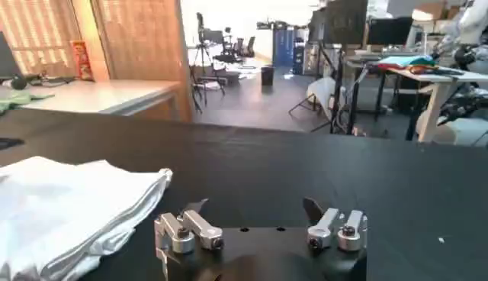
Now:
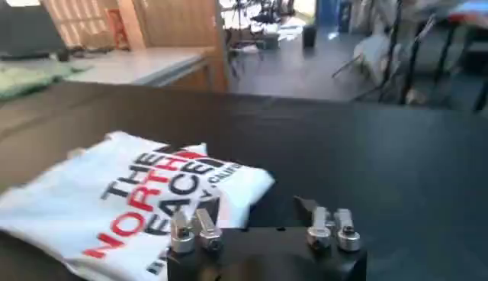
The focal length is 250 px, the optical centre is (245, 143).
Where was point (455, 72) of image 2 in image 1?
[389, 111]
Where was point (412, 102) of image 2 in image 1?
[358, 134]
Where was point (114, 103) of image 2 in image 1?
[82, 131]
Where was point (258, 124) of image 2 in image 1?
[222, 149]
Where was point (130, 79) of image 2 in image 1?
[95, 108]
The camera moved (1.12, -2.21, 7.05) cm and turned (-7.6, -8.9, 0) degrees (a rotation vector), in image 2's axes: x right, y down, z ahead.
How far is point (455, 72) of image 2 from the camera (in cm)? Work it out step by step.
Match in image 1: (389, 111)
Lens distortion: small
With the camera's turn undone = (389, 111) rotated by (7.6, 8.9, 0) degrees = (452, 71)
Disparity in x = 452 − 455 = -3 px, too small to triangulate
Depth ≈ 221.2 cm
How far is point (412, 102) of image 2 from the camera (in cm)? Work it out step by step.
Match in image 1: (358, 134)
Lens distortion: small
With the camera's turn undone = (358, 134) rotated by (7.6, 8.9, 0) degrees = (411, 98)
Disparity in y = 98 − 102 = -4 px, too small to triangulate
Depth ≈ 187.5 cm
